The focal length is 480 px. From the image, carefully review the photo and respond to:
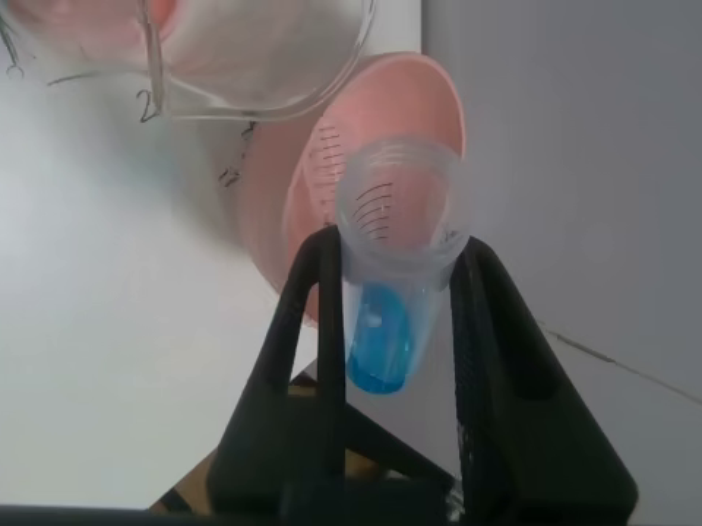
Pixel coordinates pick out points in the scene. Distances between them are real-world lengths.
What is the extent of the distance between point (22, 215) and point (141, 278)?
6.3 centimetres

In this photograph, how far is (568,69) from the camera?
0.29m

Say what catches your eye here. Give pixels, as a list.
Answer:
- blue tube [388,271]
- beaker [256,59]

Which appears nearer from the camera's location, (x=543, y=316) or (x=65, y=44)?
(x=65, y=44)

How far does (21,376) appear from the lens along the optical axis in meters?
0.21

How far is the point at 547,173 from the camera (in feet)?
1.09

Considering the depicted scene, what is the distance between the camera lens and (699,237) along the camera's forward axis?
0.940ft

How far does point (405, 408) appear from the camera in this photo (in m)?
0.67

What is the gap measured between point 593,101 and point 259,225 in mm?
217

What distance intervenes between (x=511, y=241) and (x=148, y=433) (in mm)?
297

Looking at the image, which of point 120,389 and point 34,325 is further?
point 120,389

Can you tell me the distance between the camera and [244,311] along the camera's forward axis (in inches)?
12.05

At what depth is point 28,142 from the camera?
180 millimetres

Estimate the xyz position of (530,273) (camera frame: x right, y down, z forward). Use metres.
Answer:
(0.148, 0.009, 0.390)

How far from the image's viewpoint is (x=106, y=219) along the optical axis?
0.21 meters

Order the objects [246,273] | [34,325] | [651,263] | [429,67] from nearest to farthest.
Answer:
[34,325], [429,67], [246,273], [651,263]

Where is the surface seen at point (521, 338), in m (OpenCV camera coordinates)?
(0.033, 0.015, 0.091)

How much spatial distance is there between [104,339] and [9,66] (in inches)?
5.03
